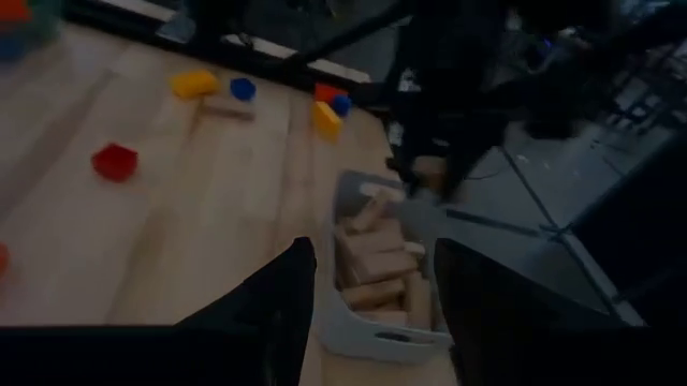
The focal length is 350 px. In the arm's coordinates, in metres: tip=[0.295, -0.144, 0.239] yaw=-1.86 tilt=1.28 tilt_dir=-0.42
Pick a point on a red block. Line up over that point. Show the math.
Red block: at (115, 160)
Spot straight below the gripper: below the picture
Error right in the picture ≈ -0.196 m
Error up in the picture ≈ 0.246 m
Picture right, in the arm's axes = (cos(yaw), sin(yaw)) = (cos(-1.86), sin(-1.86)) = (-0.285, -0.958)
Picture up, in the arm's axes = (-sin(yaw), cos(yaw)) = (0.958, -0.285)
Move = error right · picture right + error up · picture up = -0.196 · (-0.285, -0.958) + 0.246 · (0.958, -0.285) = (0.292, 0.118) m
Target = tip + move = (0.295, -0.144) + (0.292, 0.118) = (0.587, -0.026) m
Length of the move = √(0.292² + 0.118²) = 0.315 m
Already lined up (within 0.02 m)? 0.315 ≥ 0.02, so no
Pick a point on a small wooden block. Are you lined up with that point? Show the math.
Small wooden block: at (363, 296)
Spot straight below the gripper: below the picture
Error right in the picture ≈ 0.086 m
Error up in the picture ≈ 0.133 m
Picture right, in the arm's axes = (cos(yaw), sin(yaw)) = (cos(-1.86), sin(-1.86)) = (-0.285, -0.958)
Picture up, in the arm's axes = (-sin(yaw), cos(yaw)) = (0.958, -0.285)
Move = error right · picture right + error up · picture up = 0.086 · (-0.285, -0.958) + 0.133 · (0.958, -0.285) = (0.103, -0.120) m
Target = tip + move = (0.295, -0.144) + (0.103, -0.120) = (0.398, -0.264) m
Length of the move = √(0.103² + (-0.120)²) = 0.158 m
Lined up (within 0.02 m)? 0.158 ≥ 0.02, so no
